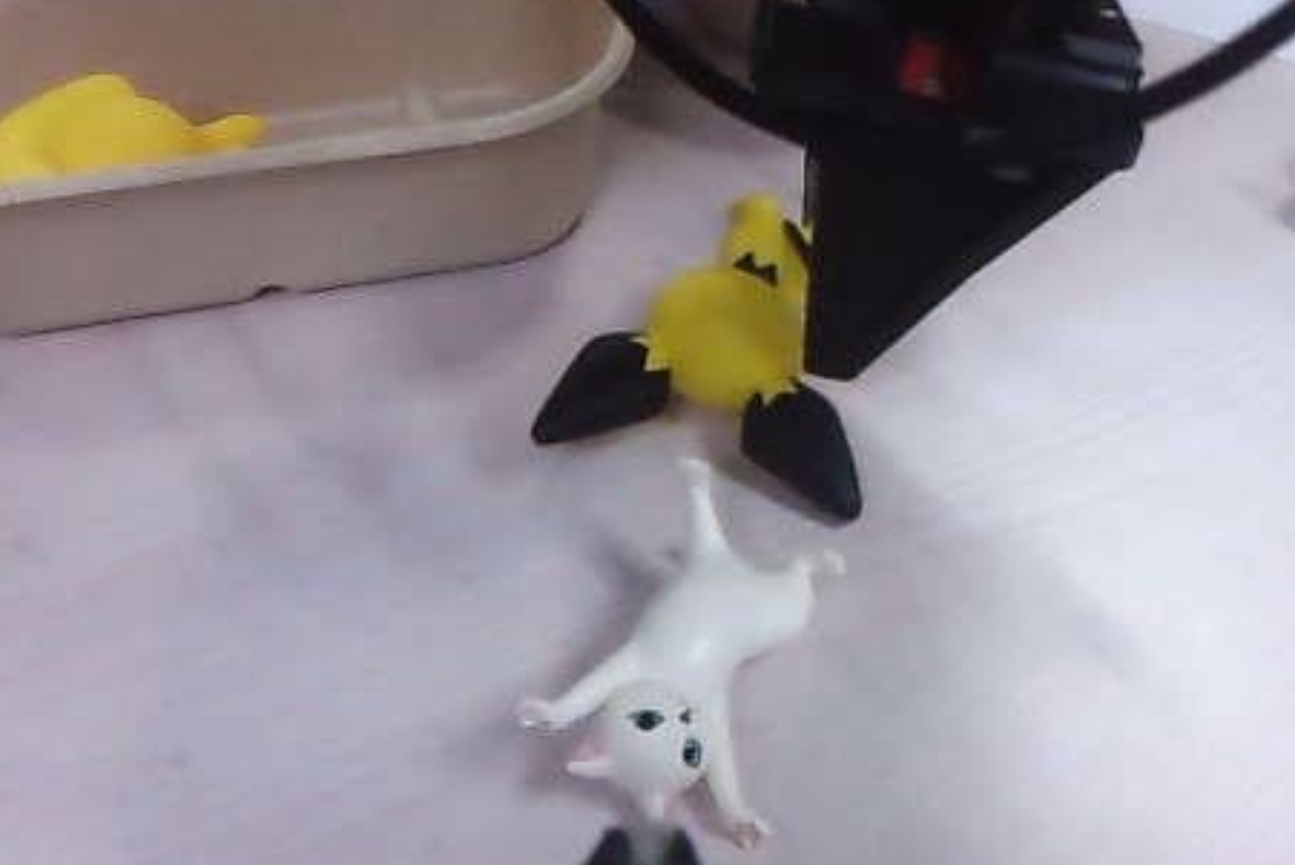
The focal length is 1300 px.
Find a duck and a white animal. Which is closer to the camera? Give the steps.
Duck: pixel (87, 125), depth: about 28.8 cm
White animal: pixel (719, 613), depth: about 23.4 cm
Compare the depths: 23.4 < 28.8
Closer: white animal
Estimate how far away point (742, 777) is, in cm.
21.3
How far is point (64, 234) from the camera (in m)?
0.273
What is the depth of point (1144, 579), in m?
0.240
